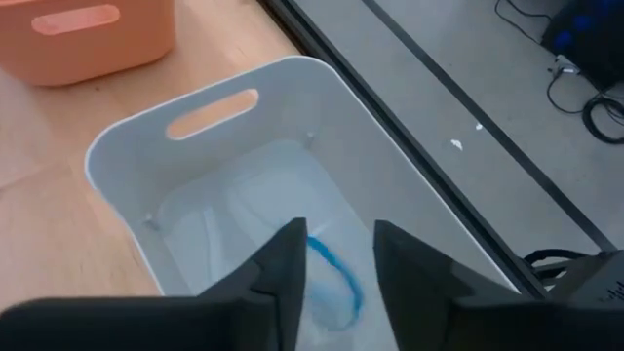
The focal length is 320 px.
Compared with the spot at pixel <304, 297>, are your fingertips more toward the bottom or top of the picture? top
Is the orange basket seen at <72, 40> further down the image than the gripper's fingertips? no
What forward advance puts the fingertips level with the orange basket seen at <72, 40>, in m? approximately 0.13 m
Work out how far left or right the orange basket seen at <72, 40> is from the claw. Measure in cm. left: 17 cm
